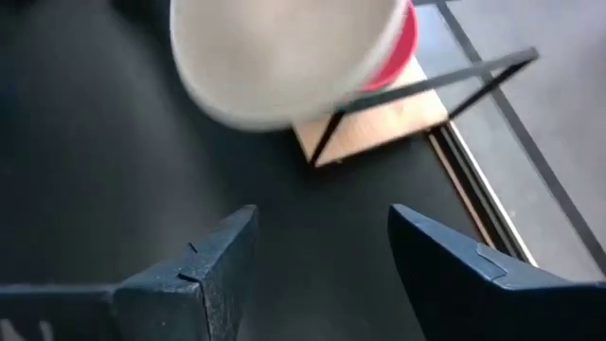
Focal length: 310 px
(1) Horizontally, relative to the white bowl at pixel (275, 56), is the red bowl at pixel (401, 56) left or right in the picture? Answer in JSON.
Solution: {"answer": "right"}
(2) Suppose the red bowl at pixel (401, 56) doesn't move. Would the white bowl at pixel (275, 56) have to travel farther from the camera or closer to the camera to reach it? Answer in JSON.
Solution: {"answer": "farther"}
